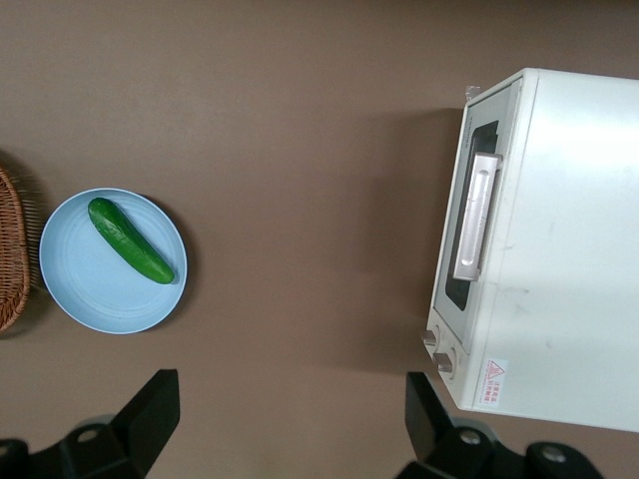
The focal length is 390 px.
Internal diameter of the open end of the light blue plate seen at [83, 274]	21.3cm
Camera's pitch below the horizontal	81°
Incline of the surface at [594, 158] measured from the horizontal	0°
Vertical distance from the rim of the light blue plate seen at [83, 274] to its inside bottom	1.7cm
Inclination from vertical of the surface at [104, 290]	89°
